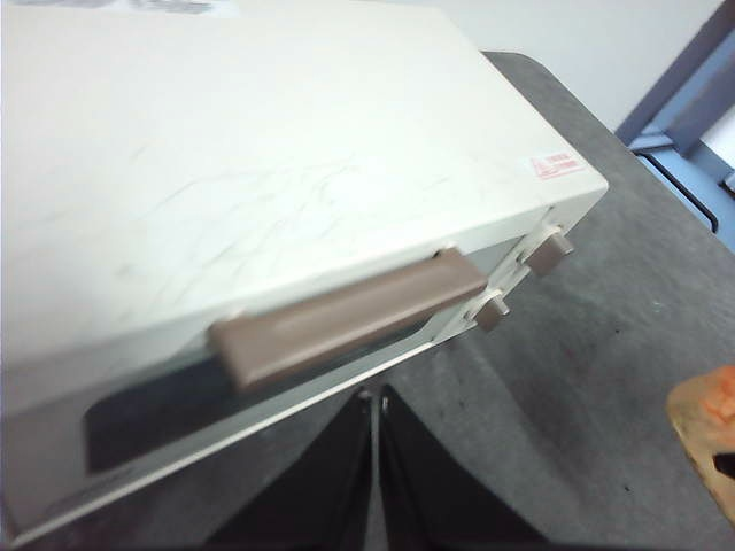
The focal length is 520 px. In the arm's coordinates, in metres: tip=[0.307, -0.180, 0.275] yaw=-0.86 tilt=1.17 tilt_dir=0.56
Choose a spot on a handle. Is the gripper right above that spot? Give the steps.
Handle: at (346, 320)
Spot straight below the gripper: (330, 458)
Error right in the picture ≈ 0.006 m
Error up in the picture ≈ 0.064 m
Picture right, in the arm's axes = (cos(yaw), sin(yaw)) = (cos(-0.86), sin(-0.86)) = (0.652, -0.758)
Picture up, in the arm's axes = (-sin(yaw), cos(yaw)) = (0.758, 0.652)
Move = error right × picture right + error up × picture up = 0.006 × (0.652, -0.758) + 0.064 × (0.758, 0.652) = (0.052, 0.037) m
Target = tip + move = (0.307, -0.180) + (0.052, 0.037) = (0.359, -0.143) m
Distance to move = √(0.052² + 0.037²) = 0.064 m
Lined up (within 0.02 m)? 0.064 ≥ 0.02, so no
